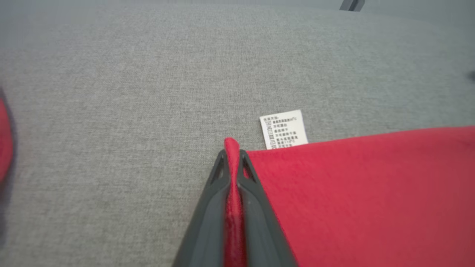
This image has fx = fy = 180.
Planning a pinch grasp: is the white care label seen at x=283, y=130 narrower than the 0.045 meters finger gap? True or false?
True.

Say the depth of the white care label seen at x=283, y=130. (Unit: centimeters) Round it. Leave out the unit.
11

